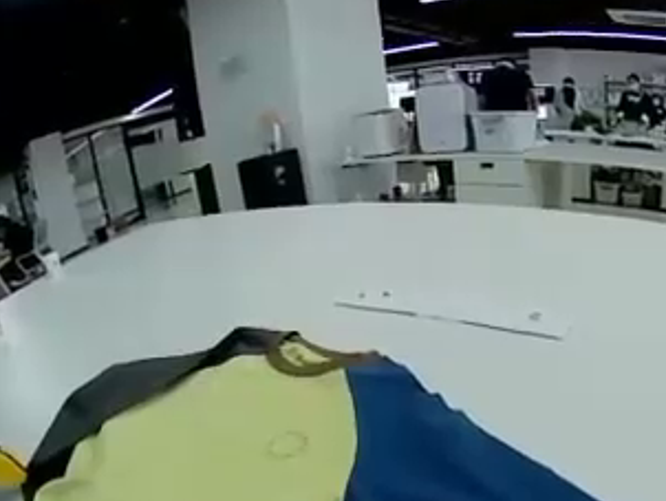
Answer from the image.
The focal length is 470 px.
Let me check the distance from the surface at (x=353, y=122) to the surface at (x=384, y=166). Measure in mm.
527 millimeters

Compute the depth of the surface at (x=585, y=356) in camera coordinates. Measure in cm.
38.3 centimeters

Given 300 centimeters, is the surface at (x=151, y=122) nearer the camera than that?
Nope

